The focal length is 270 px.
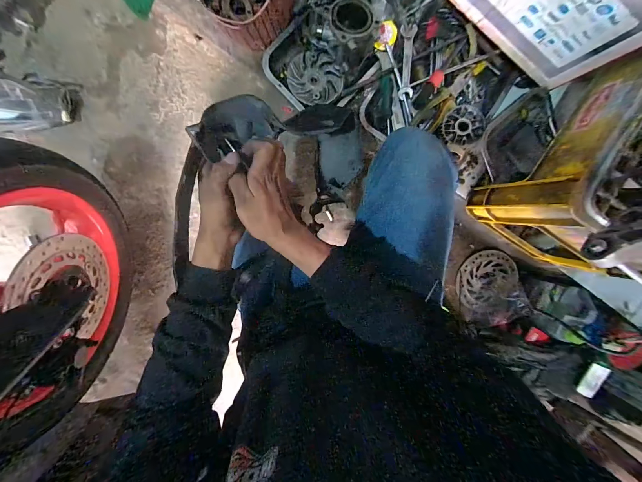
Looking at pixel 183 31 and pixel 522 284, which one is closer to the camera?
pixel 183 31

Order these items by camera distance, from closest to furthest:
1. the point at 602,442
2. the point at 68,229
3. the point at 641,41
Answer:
the point at 641,41 < the point at 68,229 < the point at 602,442

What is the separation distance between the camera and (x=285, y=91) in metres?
0.57

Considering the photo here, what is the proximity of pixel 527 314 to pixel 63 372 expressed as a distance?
1026 millimetres

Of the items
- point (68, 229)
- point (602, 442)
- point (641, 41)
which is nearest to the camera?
point (641, 41)

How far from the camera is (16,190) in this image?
17.13 inches

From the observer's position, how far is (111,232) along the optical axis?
2.112ft

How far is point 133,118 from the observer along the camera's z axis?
0.71 meters

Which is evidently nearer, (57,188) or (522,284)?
(57,188)

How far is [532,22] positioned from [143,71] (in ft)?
2.76

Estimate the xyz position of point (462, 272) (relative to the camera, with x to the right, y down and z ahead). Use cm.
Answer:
(41.9, 9.5, 81.4)

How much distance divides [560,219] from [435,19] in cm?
47.6

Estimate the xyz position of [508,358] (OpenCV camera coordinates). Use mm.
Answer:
(511, 321, 748)

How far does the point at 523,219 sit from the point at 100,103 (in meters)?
1.00

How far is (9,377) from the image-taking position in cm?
37.1

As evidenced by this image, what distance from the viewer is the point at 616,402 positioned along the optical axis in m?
0.68

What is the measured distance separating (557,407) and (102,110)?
53.24 inches

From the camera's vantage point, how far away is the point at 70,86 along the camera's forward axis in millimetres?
652

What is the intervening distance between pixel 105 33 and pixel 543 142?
3.431 ft

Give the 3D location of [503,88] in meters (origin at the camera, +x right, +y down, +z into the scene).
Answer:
(0.399, -0.334, 0.599)

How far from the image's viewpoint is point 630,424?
2.192 ft

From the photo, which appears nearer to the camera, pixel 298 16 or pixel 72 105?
pixel 298 16

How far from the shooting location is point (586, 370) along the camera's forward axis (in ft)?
2.16
